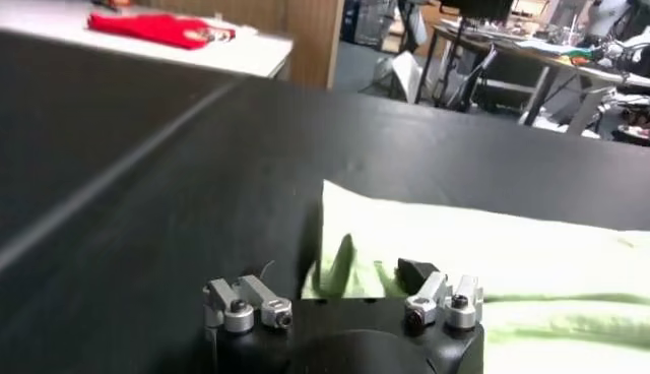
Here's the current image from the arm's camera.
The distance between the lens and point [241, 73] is 0.607 m.
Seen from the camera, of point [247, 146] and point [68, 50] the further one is point [68, 50].
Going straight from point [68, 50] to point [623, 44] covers 2.891 m.
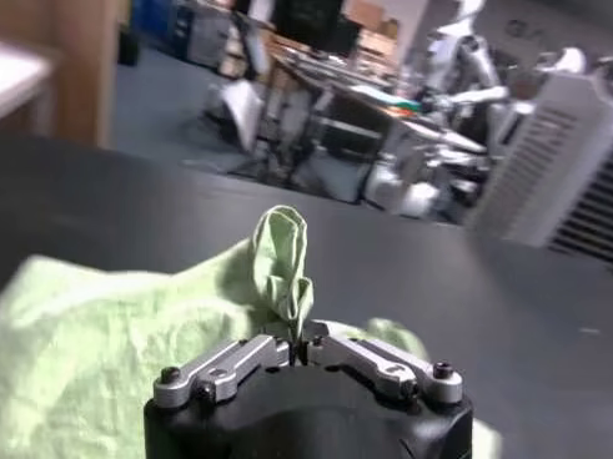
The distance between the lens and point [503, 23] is 6.804 m.
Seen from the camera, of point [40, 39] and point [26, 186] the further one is point [40, 39].
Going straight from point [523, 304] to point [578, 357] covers 0.092 m.
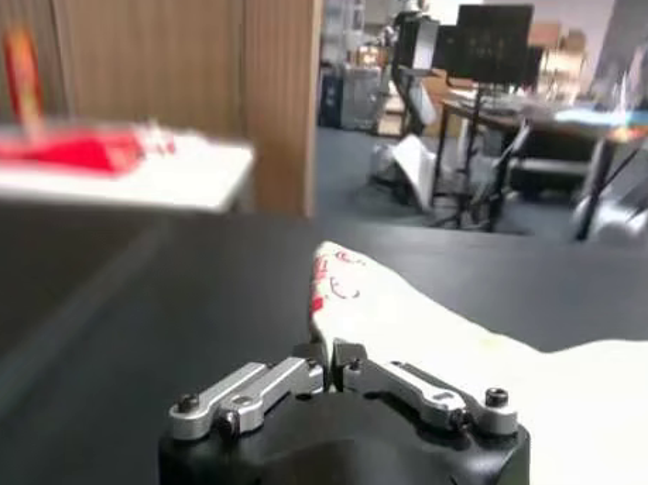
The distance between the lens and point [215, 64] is 1.312 m.
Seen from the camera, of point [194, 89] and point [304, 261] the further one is point [194, 89].
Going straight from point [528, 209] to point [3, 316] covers 3.630 m.
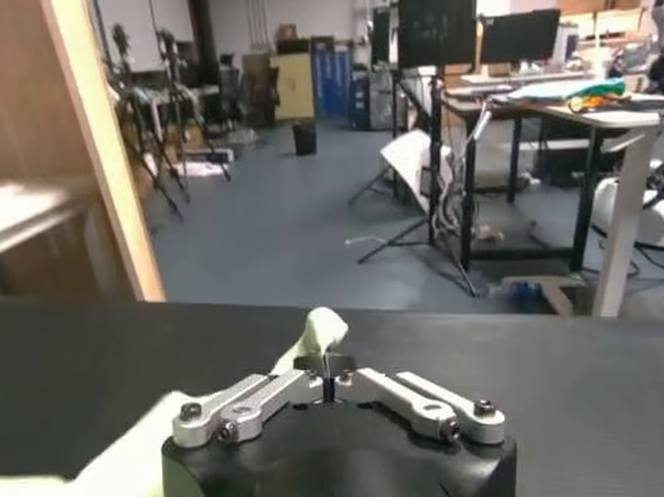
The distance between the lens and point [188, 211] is 3.366 m.
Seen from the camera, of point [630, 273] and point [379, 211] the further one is point [379, 211].
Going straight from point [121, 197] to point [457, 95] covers 1.716 m.
